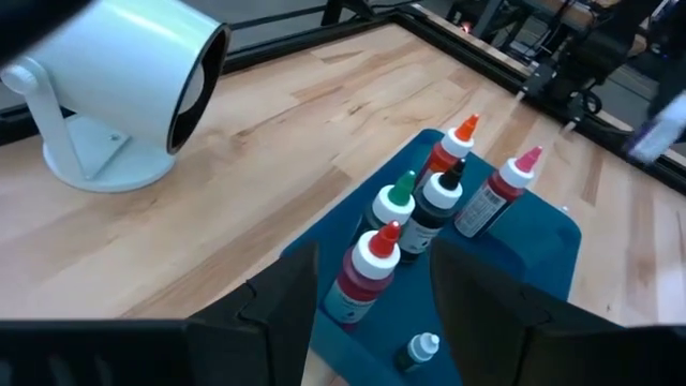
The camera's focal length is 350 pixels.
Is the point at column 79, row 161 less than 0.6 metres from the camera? Yes.
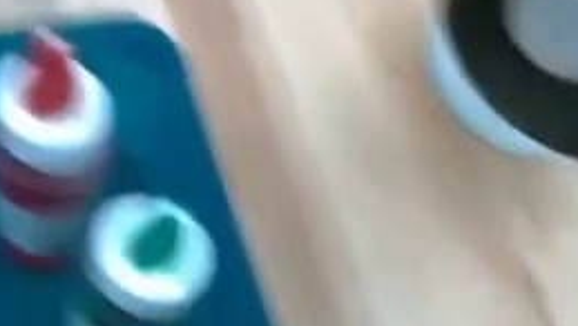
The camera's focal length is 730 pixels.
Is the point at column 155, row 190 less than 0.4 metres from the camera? Yes.
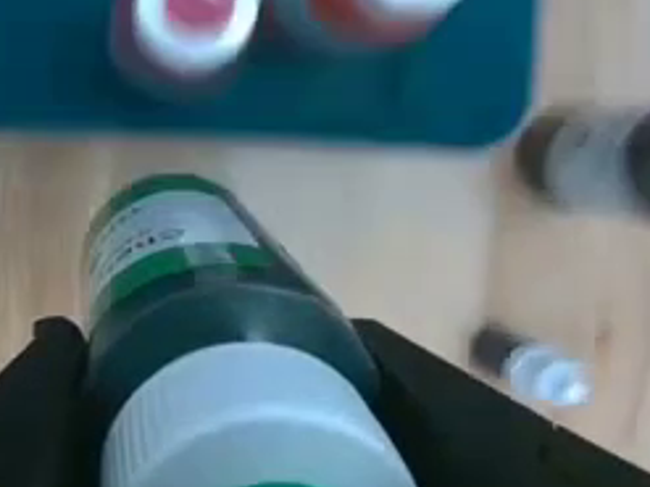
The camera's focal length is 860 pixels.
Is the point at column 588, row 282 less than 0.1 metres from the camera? No.
